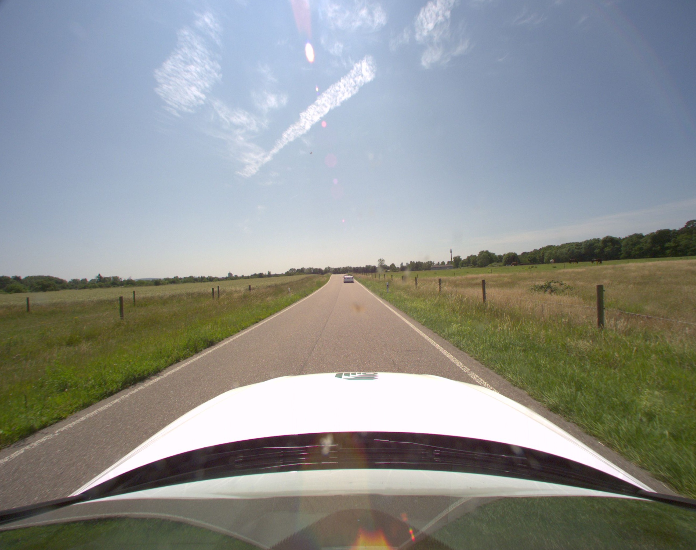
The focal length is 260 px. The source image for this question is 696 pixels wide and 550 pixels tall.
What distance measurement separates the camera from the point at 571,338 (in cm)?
532

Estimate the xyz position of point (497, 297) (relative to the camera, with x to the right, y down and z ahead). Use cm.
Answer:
(690, 111, 1243)

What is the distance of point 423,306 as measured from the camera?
10.6 metres

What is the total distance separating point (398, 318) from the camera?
8892 mm

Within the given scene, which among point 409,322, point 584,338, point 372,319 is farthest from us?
point 372,319

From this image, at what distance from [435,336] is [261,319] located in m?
7.25

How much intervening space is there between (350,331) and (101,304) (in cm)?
2834

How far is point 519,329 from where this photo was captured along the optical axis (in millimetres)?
6618

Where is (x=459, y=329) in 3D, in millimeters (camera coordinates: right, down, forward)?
(2465, 1276, 6016)

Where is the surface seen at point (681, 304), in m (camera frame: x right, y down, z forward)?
(13.63, 1.26, 10.79)

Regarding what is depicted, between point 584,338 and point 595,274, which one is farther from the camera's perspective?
point 595,274

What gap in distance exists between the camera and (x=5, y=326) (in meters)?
16.1

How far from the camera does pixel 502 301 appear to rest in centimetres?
1117

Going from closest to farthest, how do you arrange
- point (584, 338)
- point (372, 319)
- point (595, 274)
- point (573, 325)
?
1. point (584, 338)
2. point (573, 325)
3. point (372, 319)
4. point (595, 274)

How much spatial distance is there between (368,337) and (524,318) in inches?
199

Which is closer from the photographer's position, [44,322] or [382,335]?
[382,335]

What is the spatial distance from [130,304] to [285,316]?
21.4 m

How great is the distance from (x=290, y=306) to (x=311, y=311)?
146 inches

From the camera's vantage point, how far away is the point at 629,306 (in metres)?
9.83

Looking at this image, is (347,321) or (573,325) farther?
(347,321)

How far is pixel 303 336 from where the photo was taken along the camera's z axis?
6.91 meters

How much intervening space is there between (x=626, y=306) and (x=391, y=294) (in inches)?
425

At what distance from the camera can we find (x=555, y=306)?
9550 mm
